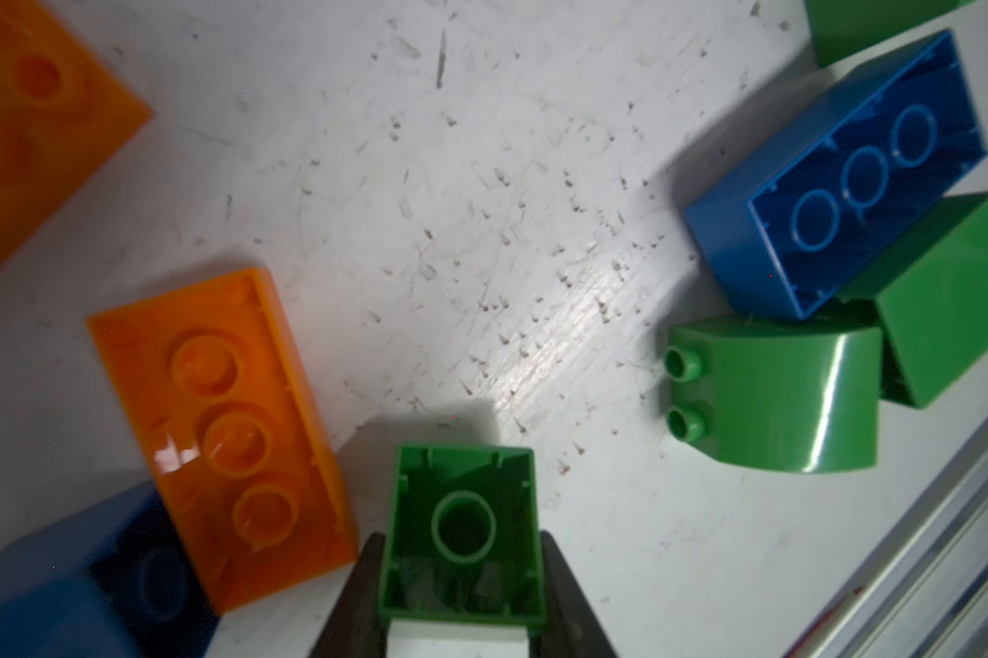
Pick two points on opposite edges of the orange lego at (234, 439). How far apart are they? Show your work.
Physical size ≈ 6.3 cm
Edges: (175, 291), (292, 584)
Size in the image = √((292 − 175)² + (584 − 291)²) = 315 px
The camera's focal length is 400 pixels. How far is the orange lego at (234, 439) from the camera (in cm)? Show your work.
Depth = focal length × physical size / size in the image = 400 × 6.3 / 315 = 8.0 cm
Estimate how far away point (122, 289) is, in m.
0.086
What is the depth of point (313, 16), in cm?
8.6
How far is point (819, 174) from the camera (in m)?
0.095
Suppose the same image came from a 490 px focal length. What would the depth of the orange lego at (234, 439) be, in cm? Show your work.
Depth = focal length × physical size / size in the image = 490 × 6.3 / 315 = 9.8 cm
